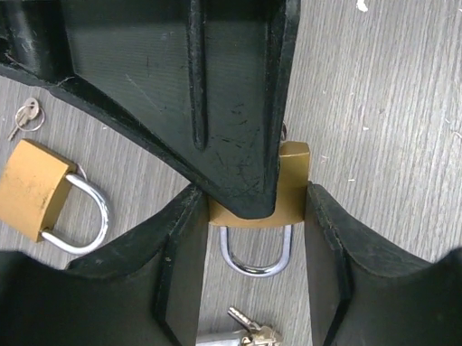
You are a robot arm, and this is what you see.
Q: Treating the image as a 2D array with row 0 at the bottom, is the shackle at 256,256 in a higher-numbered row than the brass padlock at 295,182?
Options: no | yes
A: no
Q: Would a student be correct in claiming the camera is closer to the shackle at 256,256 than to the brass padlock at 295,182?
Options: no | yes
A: no
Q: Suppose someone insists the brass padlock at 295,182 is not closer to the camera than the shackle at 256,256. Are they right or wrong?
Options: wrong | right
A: wrong
